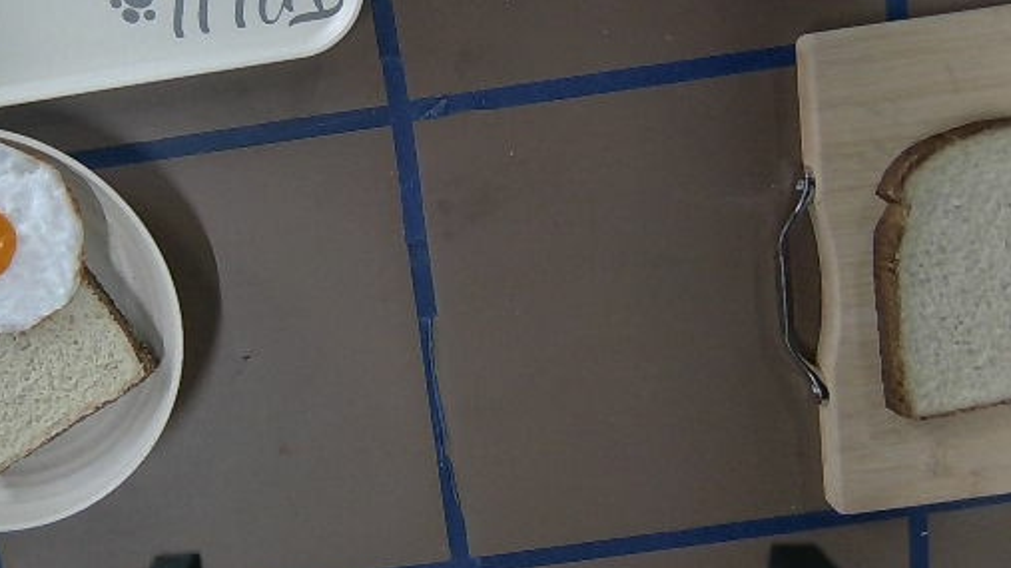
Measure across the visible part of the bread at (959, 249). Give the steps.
True size ~ 13.4 cm
Edges: (959, 128), (959, 411)
Size in pixels = 411 - 128 = 283 px
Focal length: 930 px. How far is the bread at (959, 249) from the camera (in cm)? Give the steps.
Distance = focal length * true size / size in pixels = 930 * 13.4 / 283 = 44.0 cm
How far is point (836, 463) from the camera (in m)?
0.46
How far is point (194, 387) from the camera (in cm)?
47.2
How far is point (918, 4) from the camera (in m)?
0.43
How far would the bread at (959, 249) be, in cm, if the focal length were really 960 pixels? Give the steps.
Distance = focal length * true size / size in pixels = 960 * 13.4 / 283 = 45.5 cm
